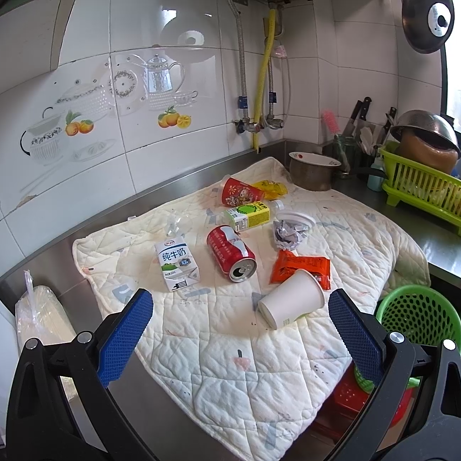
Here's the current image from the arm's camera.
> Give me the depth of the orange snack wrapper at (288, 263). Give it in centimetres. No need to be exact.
39 centimetres.
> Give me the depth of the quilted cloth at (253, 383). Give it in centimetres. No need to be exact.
24 centimetres.
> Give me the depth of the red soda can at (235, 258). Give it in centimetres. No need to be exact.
37 centimetres.
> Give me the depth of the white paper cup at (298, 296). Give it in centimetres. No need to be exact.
30 centimetres.
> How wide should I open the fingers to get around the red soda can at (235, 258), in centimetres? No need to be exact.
6 centimetres.
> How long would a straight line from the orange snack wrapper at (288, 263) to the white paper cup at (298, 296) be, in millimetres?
97 millimetres.
